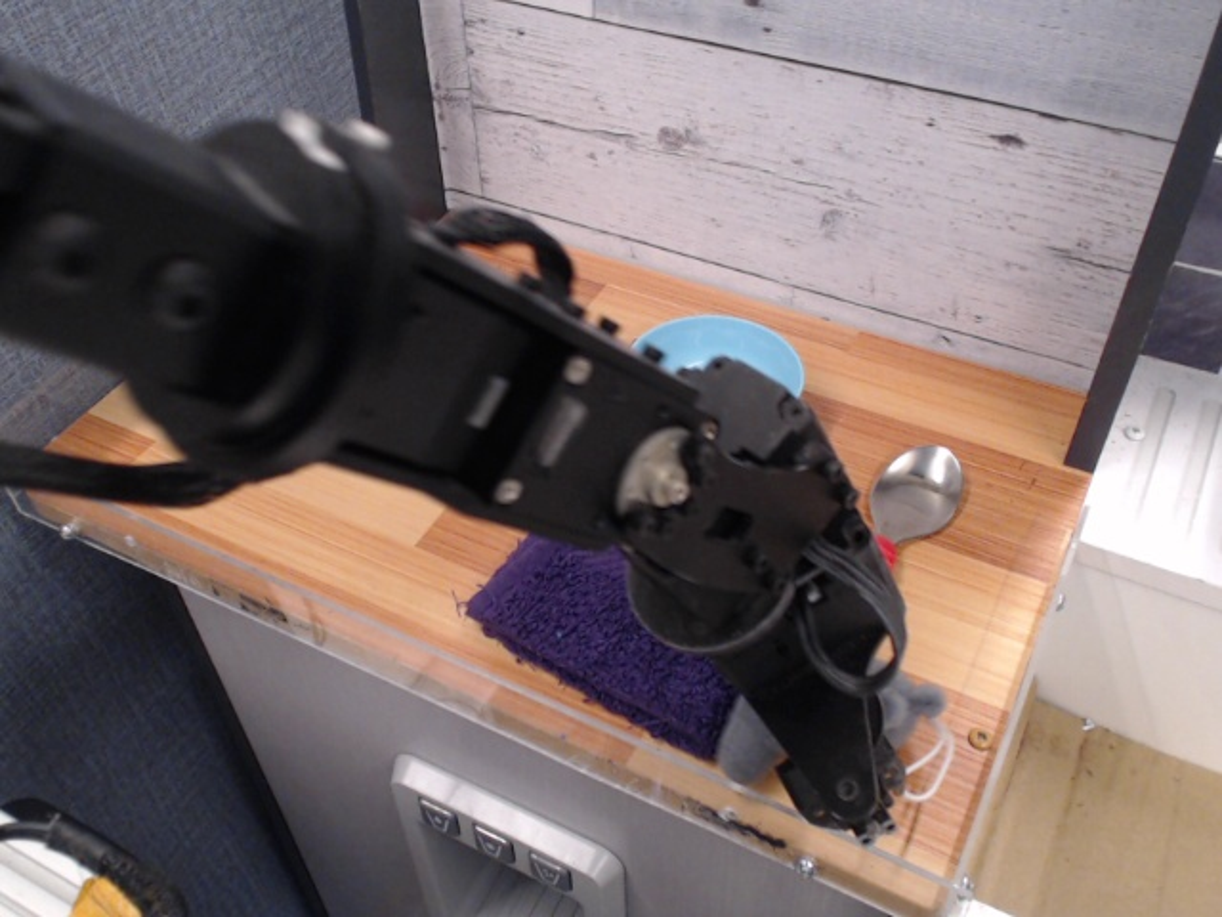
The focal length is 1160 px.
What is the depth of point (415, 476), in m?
0.18
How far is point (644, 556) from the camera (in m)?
0.23
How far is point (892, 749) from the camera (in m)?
0.29
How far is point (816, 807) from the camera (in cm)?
28.9
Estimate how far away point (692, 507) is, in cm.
20.9
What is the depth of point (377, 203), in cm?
14.5
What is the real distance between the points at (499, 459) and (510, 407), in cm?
0.8
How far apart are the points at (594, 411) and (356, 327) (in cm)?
5.3
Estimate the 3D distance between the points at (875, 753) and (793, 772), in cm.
2.2
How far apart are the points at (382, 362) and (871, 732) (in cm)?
19.4
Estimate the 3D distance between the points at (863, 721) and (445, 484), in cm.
14.6
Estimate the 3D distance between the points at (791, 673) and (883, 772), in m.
0.03
